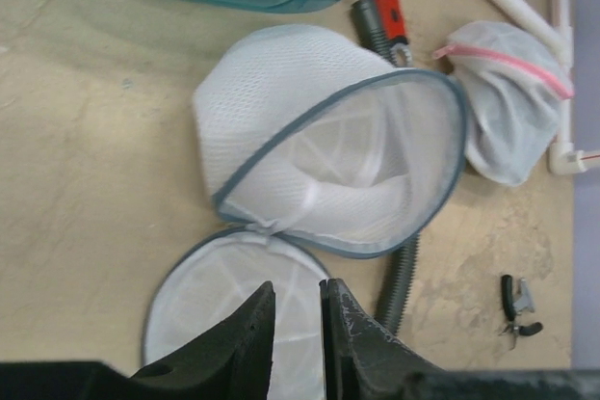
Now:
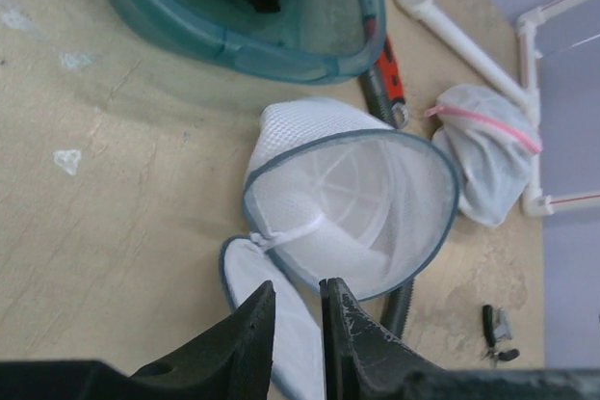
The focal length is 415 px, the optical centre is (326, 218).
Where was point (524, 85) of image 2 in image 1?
[554, 23]
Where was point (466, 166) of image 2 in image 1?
[481, 116]
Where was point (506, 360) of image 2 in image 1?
[527, 334]
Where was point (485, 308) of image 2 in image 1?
[504, 279]
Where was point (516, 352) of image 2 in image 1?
[539, 326]
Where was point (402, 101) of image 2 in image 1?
[404, 41]
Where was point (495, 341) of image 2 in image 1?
[515, 315]
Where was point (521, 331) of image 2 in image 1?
[546, 302]
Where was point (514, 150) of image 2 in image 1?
[539, 95]
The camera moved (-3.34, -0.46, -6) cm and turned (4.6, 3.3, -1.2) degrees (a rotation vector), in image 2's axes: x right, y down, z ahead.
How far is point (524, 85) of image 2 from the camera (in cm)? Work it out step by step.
Same point in image 1: (554, 23)
Lens distortion: small
With the camera's turn undone = (554, 23) rotated by (-4.6, -3.3, 1.2) degrees = (521, 71)
Shift in y = 71 − 85 = -14 px
Pixels from centre = 71 − 218 = -147 px
Depth = (focal length × move down − pixels from centre × move ahead) ÷ shift = (415 × (-0.46) − (-147) × (-6)) ÷ (-14) = (-190.9 − 882) ÷ (-14) = -1072.9 ÷ (-14) = 76.6 cm
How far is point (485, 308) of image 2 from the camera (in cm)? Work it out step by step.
Same point in image 1: (504, 279)
Lens distortion: small
With the camera's turn undone = (504, 279) rotated by (-4.6, -3.3, 1.2) degrees = (477, 315)
Shift in x = 477 − 485 = -8 px, too small to triangulate
Depth ≈ 59.4 cm
